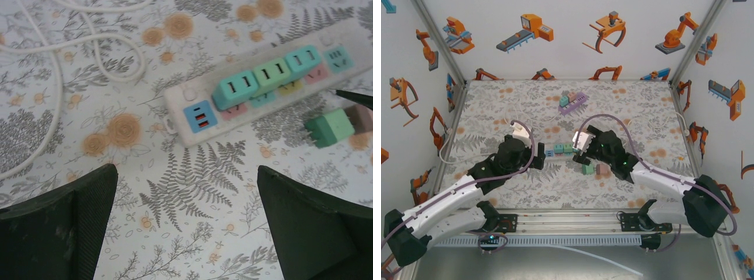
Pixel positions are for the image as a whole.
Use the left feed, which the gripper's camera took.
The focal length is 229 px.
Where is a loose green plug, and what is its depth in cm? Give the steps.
Location: (327, 128)
Edges: (323, 114), (336, 142)
Size in the image = √((336 - 323)² + (142 - 114)²) = 31 px
True size ≈ 4.1 cm
Distance from the camera = focal length · true size / size in the image = 229 · 4.1 / 31 = 30.3 cm
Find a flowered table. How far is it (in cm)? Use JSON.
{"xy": [192, 187], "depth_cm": 29.9}
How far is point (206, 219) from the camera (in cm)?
29.3
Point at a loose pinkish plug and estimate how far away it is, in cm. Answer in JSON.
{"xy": [361, 119], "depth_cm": 30.4}
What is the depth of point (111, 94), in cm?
31.0
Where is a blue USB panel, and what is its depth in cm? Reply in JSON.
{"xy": [200, 116], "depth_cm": 28.5}
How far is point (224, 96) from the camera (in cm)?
24.3
